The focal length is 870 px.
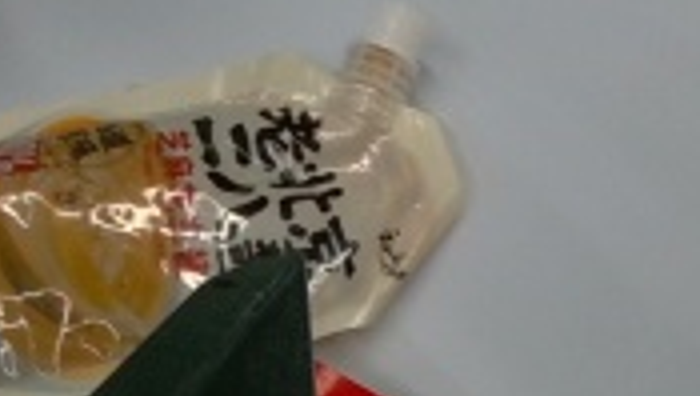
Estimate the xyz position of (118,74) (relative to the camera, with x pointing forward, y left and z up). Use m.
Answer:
(0.286, 0.068, 0.037)

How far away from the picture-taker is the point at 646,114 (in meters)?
0.258

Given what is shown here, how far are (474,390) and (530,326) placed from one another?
2.3 centimetres

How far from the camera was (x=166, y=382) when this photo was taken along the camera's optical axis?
2.98 inches

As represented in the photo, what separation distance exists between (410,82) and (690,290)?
0.101 meters

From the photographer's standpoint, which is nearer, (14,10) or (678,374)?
(678,374)

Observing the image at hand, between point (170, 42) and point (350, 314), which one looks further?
point (170, 42)

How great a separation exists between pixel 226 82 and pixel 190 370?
0.656 feet

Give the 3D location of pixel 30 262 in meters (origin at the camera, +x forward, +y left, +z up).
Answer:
(0.232, 0.076, -0.016)

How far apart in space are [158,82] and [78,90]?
0.024 m

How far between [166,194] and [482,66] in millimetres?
103

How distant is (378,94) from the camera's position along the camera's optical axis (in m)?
0.254

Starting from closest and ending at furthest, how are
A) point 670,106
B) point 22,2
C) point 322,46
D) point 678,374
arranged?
point 678,374 < point 670,106 < point 322,46 < point 22,2

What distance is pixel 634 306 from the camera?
0.737 ft

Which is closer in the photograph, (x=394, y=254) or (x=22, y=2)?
(x=394, y=254)

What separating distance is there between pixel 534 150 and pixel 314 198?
0.066m

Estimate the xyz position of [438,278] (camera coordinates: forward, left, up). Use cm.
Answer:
(23.6, -2.4, -2.2)

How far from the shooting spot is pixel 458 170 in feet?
0.835

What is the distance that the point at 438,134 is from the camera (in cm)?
25.3

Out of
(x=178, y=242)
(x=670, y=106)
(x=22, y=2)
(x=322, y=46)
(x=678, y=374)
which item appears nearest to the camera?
(x=678, y=374)

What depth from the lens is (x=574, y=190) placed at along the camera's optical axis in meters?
0.246

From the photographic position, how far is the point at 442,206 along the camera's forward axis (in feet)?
0.796

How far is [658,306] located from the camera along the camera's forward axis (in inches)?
8.82
